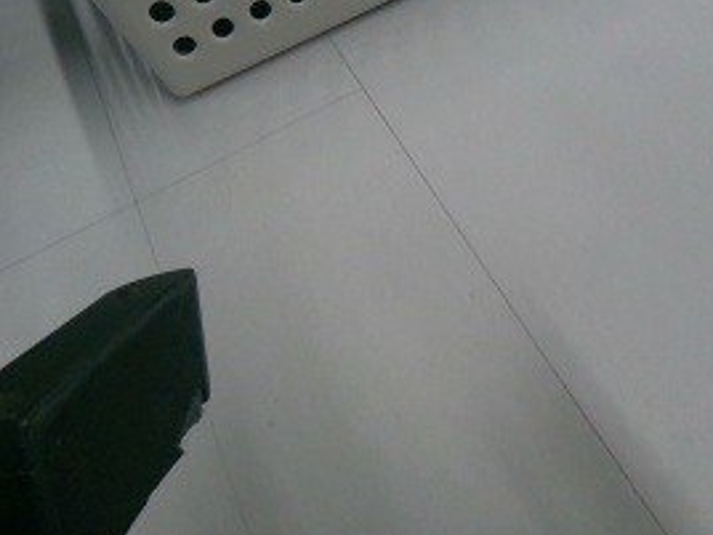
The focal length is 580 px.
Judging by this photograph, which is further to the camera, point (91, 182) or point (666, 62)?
point (91, 182)

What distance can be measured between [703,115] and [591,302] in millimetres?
78

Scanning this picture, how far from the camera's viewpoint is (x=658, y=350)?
14.8 centimetres

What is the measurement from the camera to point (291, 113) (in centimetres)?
22.0

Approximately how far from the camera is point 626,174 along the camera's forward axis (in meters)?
0.174

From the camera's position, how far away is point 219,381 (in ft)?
0.584

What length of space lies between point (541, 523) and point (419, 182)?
0.109 metres

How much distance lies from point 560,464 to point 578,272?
0.180ft

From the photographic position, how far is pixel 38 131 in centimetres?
24.8

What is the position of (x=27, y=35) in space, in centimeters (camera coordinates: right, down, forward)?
(-14.7, -10.5, 28.0)

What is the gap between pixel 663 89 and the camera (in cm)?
18.5

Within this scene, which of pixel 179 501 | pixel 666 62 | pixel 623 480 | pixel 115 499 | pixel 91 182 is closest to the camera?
pixel 115 499

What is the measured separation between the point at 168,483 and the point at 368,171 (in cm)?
11.2

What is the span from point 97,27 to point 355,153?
0.149 metres

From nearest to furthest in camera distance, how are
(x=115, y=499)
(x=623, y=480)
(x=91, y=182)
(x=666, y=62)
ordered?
1. (x=115, y=499)
2. (x=623, y=480)
3. (x=666, y=62)
4. (x=91, y=182)

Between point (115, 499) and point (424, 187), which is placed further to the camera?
point (424, 187)

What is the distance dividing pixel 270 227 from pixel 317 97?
5.7 cm

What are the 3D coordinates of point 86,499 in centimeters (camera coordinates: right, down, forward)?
(-2.9, 2.5, 6.7)

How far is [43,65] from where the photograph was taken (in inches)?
10.53

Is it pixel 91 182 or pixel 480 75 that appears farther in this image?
pixel 91 182

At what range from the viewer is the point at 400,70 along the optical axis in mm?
217

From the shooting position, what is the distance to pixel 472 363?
0.160 metres

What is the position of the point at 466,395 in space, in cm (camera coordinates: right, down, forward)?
(3.1, 3.5, 15.7)
